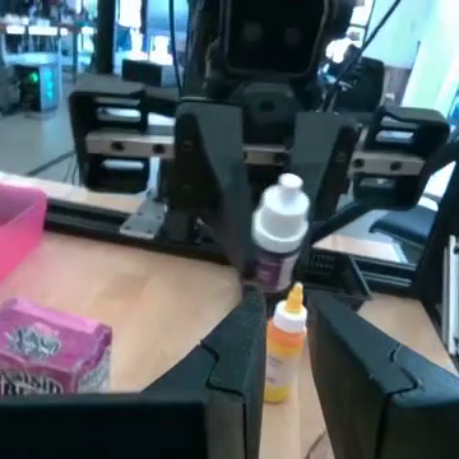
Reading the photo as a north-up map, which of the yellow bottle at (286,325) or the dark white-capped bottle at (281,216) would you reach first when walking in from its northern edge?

the dark white-capped bottle

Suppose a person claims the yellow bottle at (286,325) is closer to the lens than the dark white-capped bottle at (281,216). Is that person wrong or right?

wrong

